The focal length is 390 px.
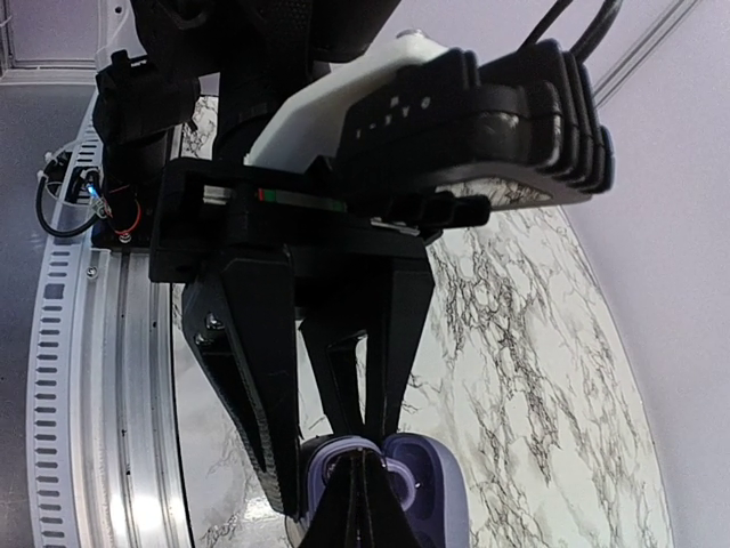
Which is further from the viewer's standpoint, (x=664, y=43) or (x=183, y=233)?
(x=664, y=43)

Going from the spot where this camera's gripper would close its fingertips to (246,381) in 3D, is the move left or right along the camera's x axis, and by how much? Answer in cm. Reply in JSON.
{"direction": "left", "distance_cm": 3.0}

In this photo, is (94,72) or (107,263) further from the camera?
(94,72)

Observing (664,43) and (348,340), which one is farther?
(664,43)

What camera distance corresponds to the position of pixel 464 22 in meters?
0.50

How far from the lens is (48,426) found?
222 millimetres

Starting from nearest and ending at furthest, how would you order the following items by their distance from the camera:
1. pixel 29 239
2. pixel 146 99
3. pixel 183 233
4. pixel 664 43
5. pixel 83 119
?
pixel 183 233 → pixel 146 99 → pixel 29 239 → pixel 83 119 → pixel 664 43

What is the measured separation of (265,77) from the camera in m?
0.14

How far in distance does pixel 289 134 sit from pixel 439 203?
0.04 m

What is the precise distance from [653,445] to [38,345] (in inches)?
33.79

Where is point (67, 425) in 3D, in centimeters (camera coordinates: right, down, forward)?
(-22.2, 11.8, 23.1)

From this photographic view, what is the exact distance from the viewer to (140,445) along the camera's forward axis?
0.25 metres

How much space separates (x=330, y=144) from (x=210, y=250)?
45mm

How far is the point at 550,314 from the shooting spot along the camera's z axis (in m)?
0.53

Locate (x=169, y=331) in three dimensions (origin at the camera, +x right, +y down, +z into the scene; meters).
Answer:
(-0.158, 0.051, 0.306)

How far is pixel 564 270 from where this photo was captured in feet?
2.01

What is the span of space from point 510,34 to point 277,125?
62.0cm

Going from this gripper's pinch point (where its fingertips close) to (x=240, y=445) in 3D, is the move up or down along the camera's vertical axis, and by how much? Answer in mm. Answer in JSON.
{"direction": "down", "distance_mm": 88}

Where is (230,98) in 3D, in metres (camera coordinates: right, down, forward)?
(-0.052, -0.072, 0.147)

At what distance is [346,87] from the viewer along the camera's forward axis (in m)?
0.08

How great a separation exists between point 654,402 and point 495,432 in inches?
16.41

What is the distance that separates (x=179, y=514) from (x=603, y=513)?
1.701ft

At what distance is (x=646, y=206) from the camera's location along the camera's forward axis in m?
0.58

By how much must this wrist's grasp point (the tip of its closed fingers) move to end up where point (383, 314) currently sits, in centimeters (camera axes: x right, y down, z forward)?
(0.8, -3.8, 2.9)

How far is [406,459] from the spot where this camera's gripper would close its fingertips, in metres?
0.02

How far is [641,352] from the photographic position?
1.896 feet

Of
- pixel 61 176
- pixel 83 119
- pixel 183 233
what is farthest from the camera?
pixel 83 119
